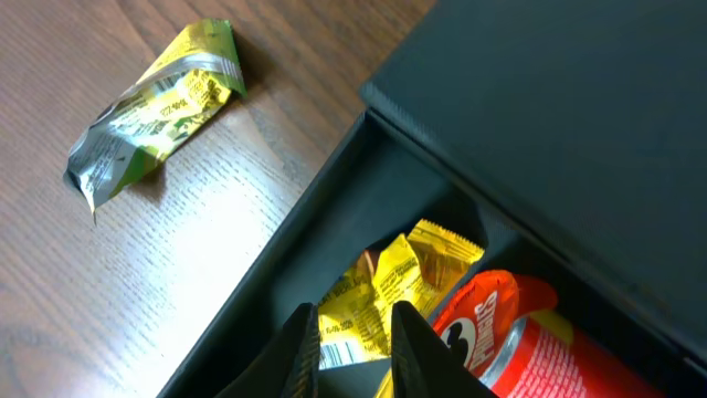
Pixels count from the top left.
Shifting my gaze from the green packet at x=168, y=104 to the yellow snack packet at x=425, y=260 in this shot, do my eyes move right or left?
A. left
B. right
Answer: B.
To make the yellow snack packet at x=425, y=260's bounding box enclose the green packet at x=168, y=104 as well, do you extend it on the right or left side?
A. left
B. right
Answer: A.
